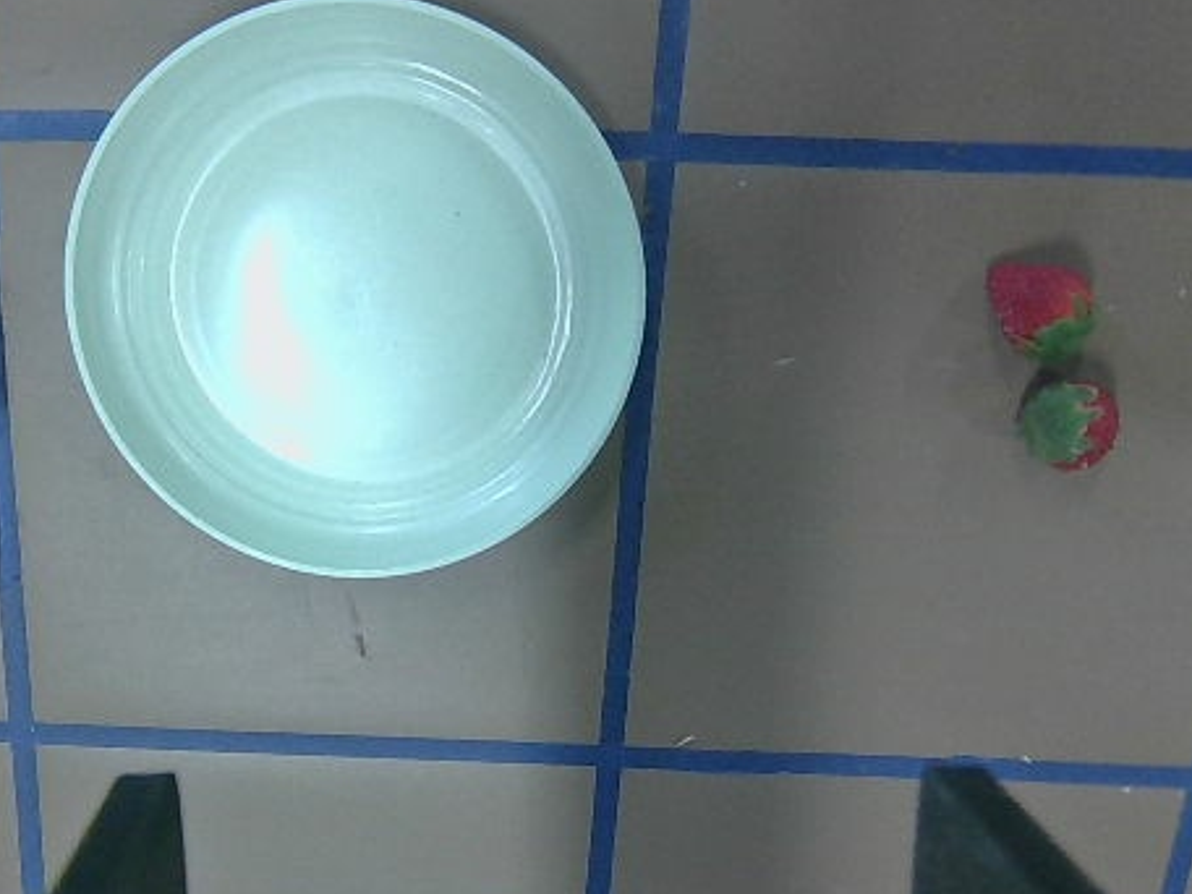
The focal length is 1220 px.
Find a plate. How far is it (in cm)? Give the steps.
Location: (354, 281)
Edge pixels: (66, 284), (644, 284)
Apparent size = 644 - 66 = 578 px
True size ≈ 19.6 cm
Distance = focal length * true size / apparent size = 1220 * 19.6 / 578 = 41.4 cm
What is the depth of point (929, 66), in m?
0.413
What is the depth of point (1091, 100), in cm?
41.5
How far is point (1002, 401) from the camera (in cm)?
44.7
